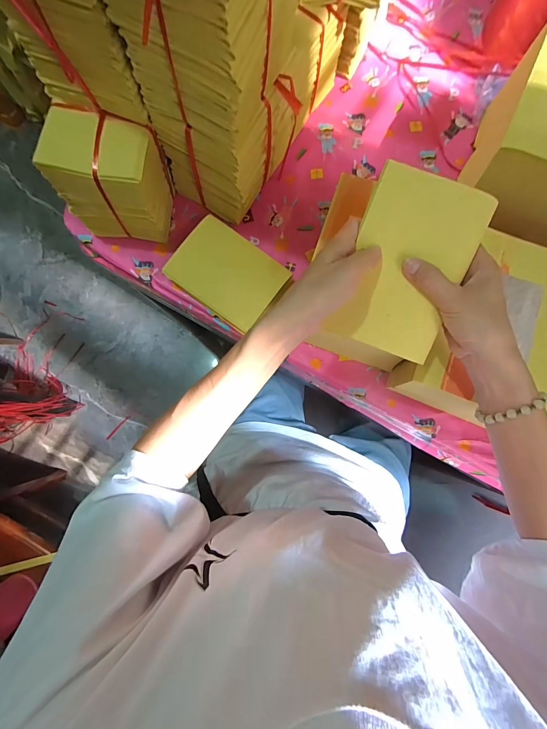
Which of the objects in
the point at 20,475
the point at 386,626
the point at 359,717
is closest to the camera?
the point at 359,717

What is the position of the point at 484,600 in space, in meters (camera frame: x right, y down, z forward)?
(0.204, 0.228, 0.300)

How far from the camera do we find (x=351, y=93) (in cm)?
54.9

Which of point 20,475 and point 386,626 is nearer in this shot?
point 386,626

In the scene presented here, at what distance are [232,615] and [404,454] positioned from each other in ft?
1.721

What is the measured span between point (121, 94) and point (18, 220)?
4.152 feet

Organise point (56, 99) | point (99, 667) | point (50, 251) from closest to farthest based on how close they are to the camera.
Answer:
point (99, 667) → point (56, 99) → point (50, 251)

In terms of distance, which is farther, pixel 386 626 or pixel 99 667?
pixel 386 626

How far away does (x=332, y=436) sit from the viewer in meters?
0.645

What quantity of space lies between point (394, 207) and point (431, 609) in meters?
0.319

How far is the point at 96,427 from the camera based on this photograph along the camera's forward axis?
3.883ft

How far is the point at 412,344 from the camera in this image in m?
0.314

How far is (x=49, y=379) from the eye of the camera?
1.182 m

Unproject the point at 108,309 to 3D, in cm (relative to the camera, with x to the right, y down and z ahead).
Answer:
(-65.3, -21.6, 122.7)

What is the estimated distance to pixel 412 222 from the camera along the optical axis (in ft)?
0.924

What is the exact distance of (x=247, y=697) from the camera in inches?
6.11

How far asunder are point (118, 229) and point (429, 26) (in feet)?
2.173

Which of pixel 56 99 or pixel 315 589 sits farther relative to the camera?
pixel 56 99

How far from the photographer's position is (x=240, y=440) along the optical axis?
582 mm

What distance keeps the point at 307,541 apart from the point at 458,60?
0.810 metres

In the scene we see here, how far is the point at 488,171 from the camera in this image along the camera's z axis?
0.402 meters

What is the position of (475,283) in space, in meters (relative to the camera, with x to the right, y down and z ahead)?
(0.187, -0.075, 0.288)

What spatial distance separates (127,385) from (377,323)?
44.48 inches
